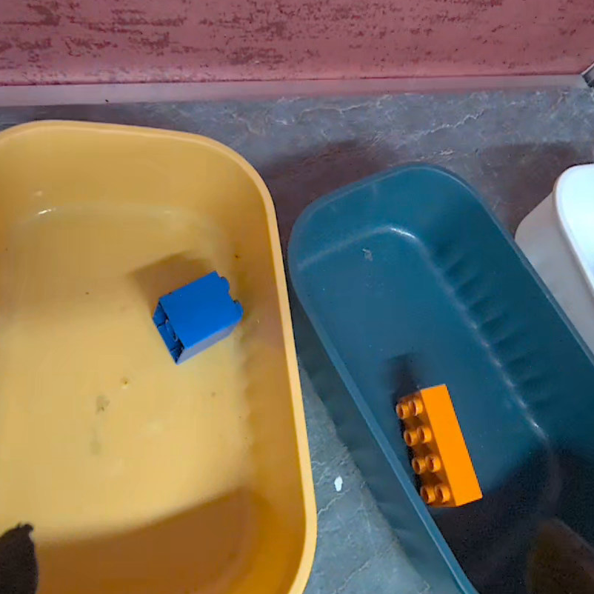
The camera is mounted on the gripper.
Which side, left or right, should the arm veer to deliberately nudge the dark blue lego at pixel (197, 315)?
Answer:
left
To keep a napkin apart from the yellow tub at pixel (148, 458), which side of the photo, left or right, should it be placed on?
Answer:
right
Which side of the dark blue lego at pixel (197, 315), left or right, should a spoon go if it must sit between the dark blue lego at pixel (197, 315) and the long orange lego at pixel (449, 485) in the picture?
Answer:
right
